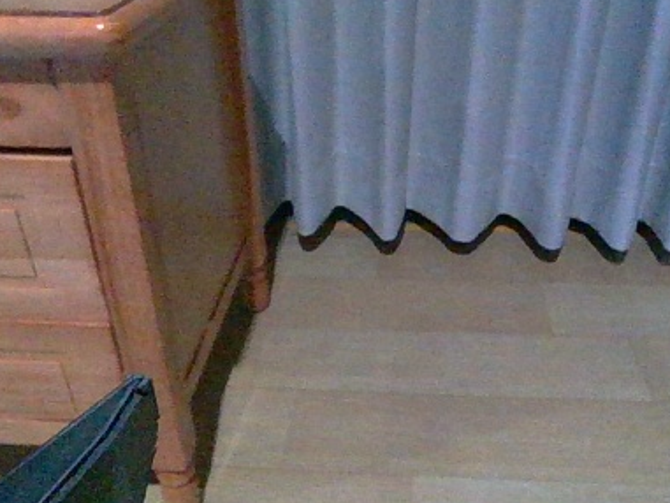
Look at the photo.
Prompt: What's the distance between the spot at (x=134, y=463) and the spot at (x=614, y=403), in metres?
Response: 0.851 m

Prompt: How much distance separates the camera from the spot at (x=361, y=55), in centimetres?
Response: 99.8 cm

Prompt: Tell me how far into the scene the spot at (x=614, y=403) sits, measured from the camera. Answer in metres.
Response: 0.844 m

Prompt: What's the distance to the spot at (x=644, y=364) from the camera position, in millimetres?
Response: 903 mm

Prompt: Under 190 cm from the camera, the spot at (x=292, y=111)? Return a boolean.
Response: true

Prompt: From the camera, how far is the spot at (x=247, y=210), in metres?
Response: 0.866 m

